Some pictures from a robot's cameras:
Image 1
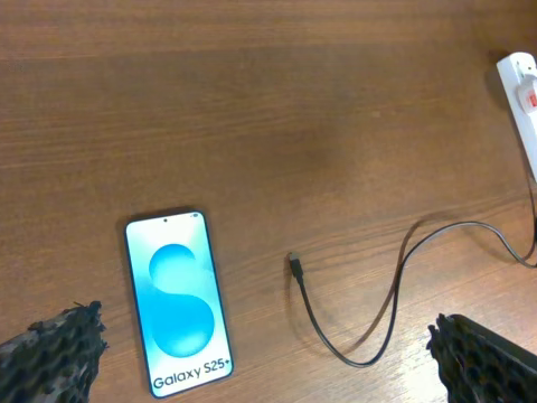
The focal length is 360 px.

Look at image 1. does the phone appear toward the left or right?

left

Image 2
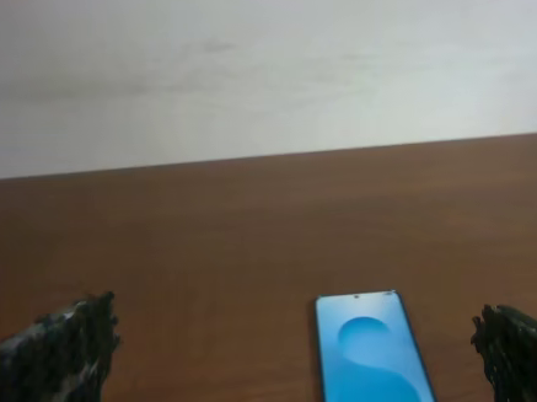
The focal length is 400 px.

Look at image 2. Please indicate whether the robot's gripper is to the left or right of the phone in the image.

left

